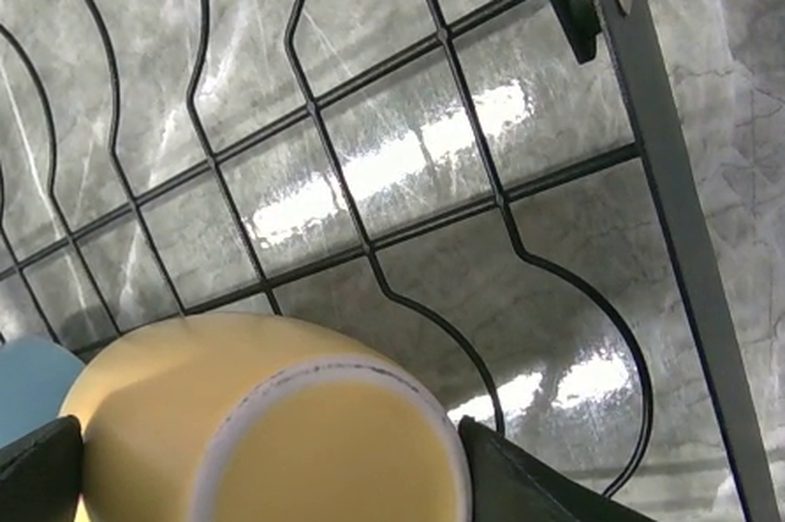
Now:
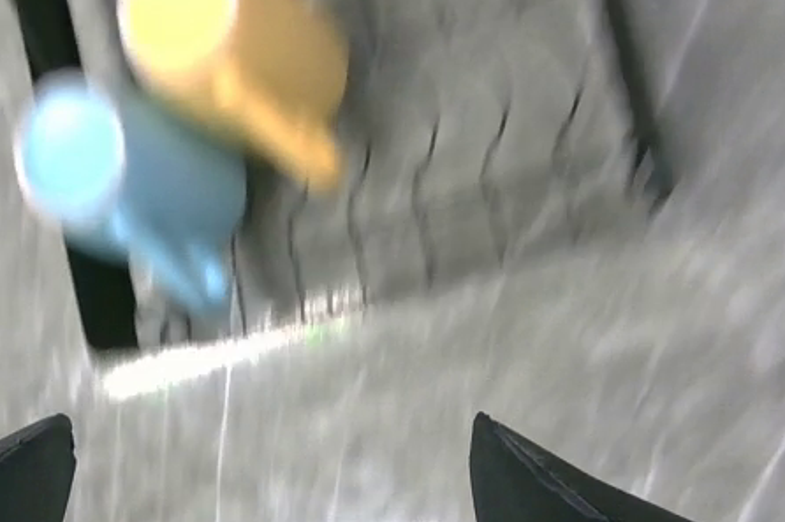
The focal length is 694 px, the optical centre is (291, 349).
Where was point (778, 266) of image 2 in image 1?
out of view
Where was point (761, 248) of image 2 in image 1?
out of view
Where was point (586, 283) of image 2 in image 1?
out of view
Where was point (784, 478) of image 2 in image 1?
out of view
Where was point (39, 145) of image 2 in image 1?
out of view
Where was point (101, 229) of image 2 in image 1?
out of view
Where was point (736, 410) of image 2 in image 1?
out of view
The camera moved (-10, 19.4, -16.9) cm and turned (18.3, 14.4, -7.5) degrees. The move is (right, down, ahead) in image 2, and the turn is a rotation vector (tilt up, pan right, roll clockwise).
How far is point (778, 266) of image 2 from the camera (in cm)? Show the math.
In image 1: out of view, so can't triangulate
Depth by eye ≈ 31.5 cm
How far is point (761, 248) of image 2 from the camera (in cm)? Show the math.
In image 1: out of view, so can't triangulate
Depth by eye ≈ 31.7 cm
